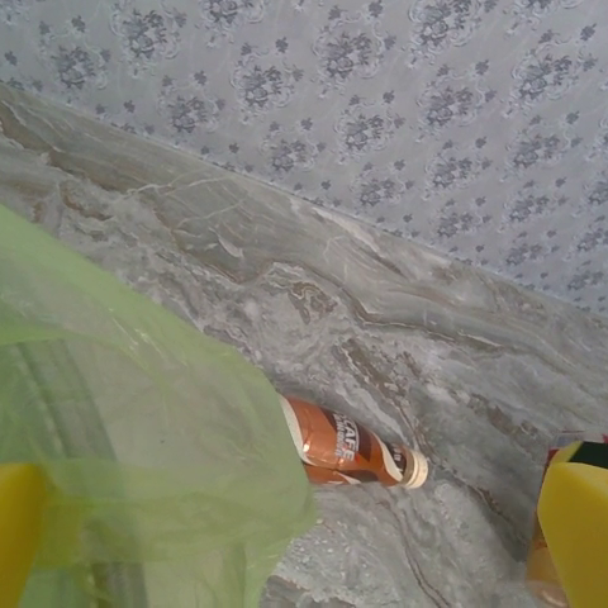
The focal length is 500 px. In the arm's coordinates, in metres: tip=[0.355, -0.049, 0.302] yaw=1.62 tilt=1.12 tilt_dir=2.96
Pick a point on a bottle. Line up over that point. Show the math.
Bottle: pixel (338, 450)
Spot straight below the gripper: (97, 603)
Offset right in the image: about 0.146 m
Offset up in the image: about 0.101 m
Image right, in the arm's axes = (cos(yaw), sin(yaw)) = (cos(1.62), sin(1.62)) = (-0.049, 0.999)
Image up, in the arm's axes = (-sin(yaw), cos(yaw)) = (-0.999, -0.049)
Move = offset right * image right + offset up * image up = 0.146 * (-0.049, 0.999) + 0.101 * (-0.999, -0.049) = (-0.108, 0.141) m
New position = tip + move = (0.355, -0.049) + (-0.108, 0.141) = (0.247, 0.092) m
Distance to move = sqrt((-0.108)^2 + 0.141^2) = 0.178 m
Lined up before the move (within 0.02 m)? 0.178 >= 0.02, so no
